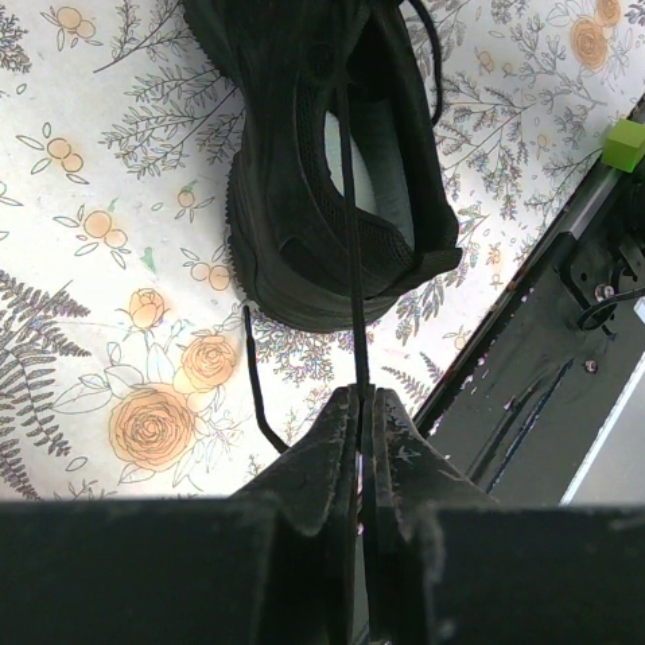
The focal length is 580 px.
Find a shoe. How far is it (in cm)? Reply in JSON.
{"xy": [268, 39], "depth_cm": 23.1}
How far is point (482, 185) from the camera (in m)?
0.383
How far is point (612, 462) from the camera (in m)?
0.434
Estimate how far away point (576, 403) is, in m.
0.416
